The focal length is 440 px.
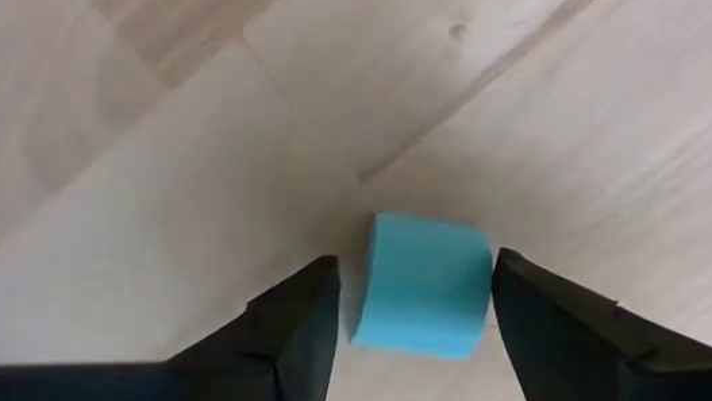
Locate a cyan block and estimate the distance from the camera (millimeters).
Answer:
(420, 286), 96 millimeters

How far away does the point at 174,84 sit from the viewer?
0.108 m

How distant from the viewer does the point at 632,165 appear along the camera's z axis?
11.5cm

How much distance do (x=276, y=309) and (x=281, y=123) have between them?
5.2 centimetres

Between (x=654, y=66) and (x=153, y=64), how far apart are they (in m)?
0.126

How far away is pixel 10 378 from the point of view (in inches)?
1.42

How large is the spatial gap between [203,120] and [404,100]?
50 mm

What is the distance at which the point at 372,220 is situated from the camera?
116 mm

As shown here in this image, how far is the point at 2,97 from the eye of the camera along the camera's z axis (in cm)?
10.8

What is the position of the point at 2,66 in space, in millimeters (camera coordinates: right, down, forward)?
(-83, -31, 106)

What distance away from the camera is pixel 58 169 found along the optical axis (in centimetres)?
11.1

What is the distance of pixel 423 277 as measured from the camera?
97mm

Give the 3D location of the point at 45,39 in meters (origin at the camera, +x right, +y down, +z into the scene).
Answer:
(-0.073, -0.038, 0.105)

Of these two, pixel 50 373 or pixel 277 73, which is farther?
pixel 277 73

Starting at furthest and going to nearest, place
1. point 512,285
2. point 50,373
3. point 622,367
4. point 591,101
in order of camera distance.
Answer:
point 591,101
point 512,285
point 622,367
point 50,373

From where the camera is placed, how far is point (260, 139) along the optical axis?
0.111 metres

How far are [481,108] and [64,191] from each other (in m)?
0.107

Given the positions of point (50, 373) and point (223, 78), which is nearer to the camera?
point (50, 373)
